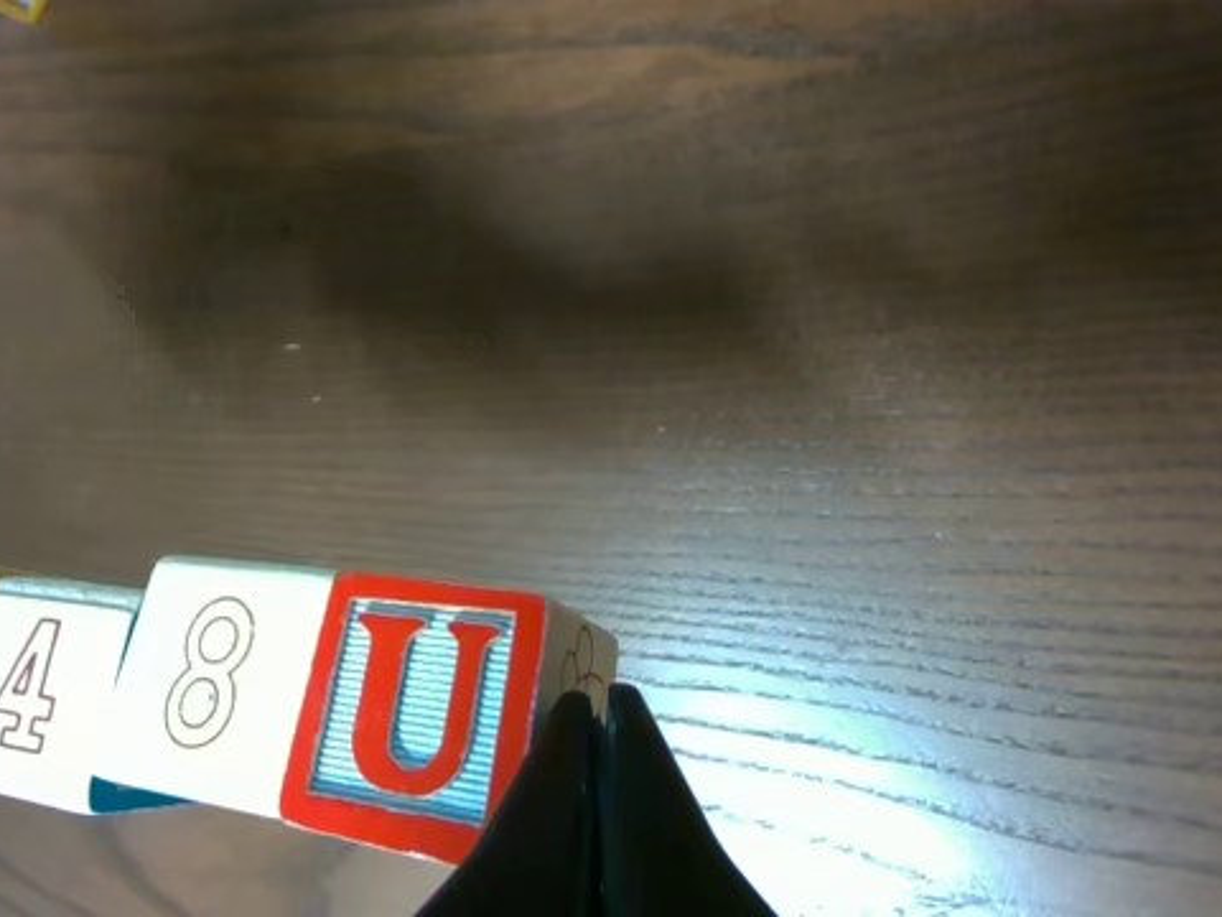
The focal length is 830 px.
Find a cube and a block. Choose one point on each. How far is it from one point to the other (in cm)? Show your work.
Cube: pixel (446, 661), depth ≈ 9.4 cm
Block: pixel (232, 615), depth ≈ 10.5 cm
Difference in the image plane ≈ 2.9 cm
Depth difference = 10.5 - 9.4 = 1.1 cm
Total distance = √(difference in the image plane² + depth difference²) = √(2.9² + 1.1²) = 3.1 cm
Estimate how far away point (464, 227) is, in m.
0.22
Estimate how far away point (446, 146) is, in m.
0.22
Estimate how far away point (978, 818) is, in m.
0.17
